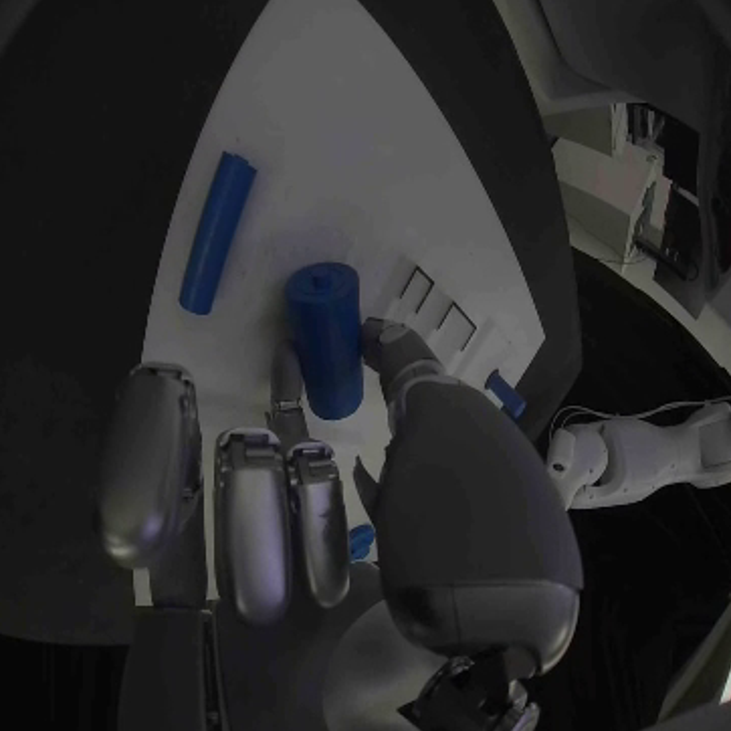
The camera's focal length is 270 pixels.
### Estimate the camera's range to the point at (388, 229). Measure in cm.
About 14.2 cm from the camera.

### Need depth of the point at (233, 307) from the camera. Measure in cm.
11.6 cm from the camera.

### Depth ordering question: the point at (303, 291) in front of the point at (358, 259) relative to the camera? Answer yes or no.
yes

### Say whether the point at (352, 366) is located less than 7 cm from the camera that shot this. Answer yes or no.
no

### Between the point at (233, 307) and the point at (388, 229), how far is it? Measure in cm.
They're about 8.6 cm apart.

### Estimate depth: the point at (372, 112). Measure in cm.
10.8 cm, roughly.

